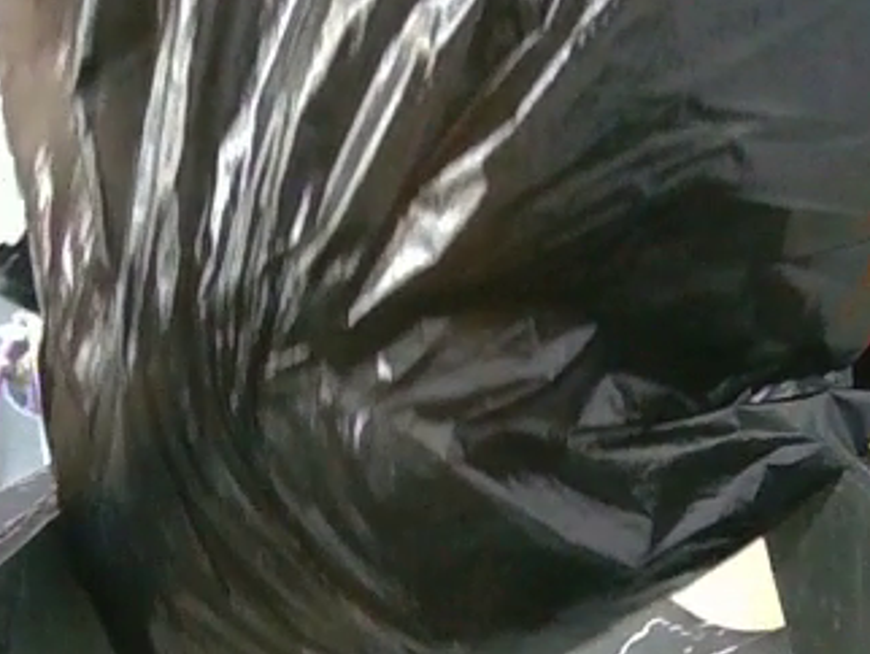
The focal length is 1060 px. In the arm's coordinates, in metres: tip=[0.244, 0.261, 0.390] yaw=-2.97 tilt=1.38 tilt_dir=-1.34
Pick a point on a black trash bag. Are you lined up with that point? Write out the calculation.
Black trash bag: at (528, 36)
Going straight down, the gripper lands at: (476, 435)
Offset right in the image ≈ 0.028 m
Offset up in the image ≈ 0.002 m
Image right, in the arm's axes = (cos(yaw), sin(yaw)) = (cos(-2.97), sin(-2.97)) = (-0.985, -0.171)
Image up, in the arm's axes = (-sin(yaw), cos(yaw)) = (0.171, -0.985)
Move = offset right × image right + offset up × image up = 0.028 × (-0.985, -0.171) + 0.002 × (0.171, -0.985) = (-0.027, -0.007) m
New position = tip + move = (0.244, 0.261) + (-0.027, -0.007) = (0.217, 0.254) m
Distance to move = √((-0.027)² + (-0.007)²) = 0.028 m
Lined up (within 0.02 m)? 0.028 ≥ 0.02, so no
